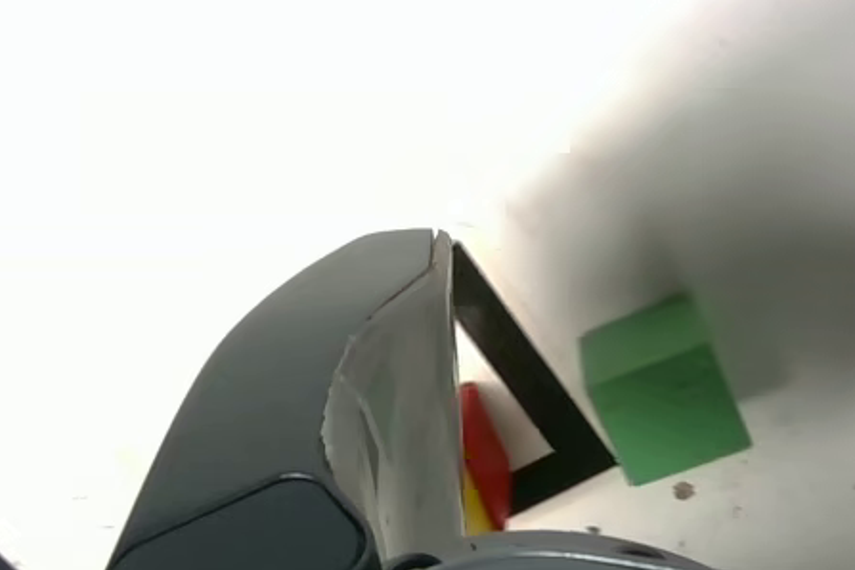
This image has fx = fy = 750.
Prompt: What would a ruler say the green cube at (662, 387) is, lengthwise? Reply in plain English.
Response: About 2.1 inches.

Prompt: Ignore everything else; how wide is the green cube at (662, 387)? Reply in plain English.
Response: Best guess: 1.5 inches.

Prompt: Would you say the red cube at (486, 444) or the green cube at (662, 387) is farther from the camera? Reply in plain English.
Response: Farther: the red cube

